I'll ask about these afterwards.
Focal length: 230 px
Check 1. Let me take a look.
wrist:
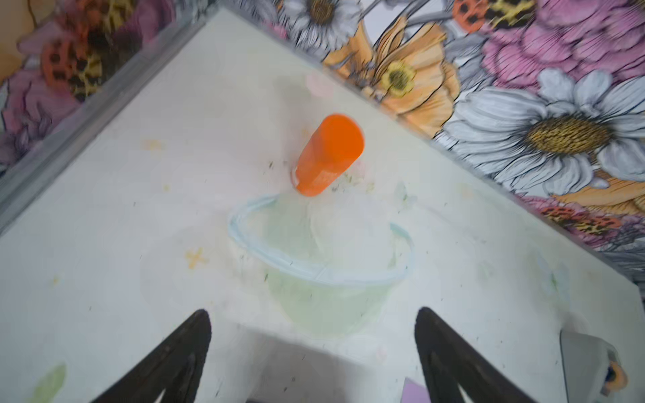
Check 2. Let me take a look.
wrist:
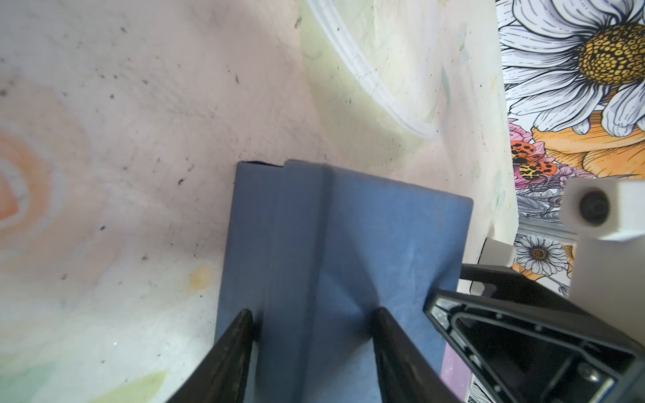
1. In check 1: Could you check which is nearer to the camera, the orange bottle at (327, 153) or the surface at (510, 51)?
orange bottle at (327, 153)
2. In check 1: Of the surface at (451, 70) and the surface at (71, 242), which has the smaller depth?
surface at (71, 242)
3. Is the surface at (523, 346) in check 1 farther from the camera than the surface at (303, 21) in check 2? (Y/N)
Y.
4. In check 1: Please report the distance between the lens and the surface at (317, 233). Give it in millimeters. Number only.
304
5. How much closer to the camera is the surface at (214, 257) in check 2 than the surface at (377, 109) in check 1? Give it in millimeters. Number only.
300
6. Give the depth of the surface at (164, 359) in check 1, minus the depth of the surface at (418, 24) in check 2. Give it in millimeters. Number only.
-144
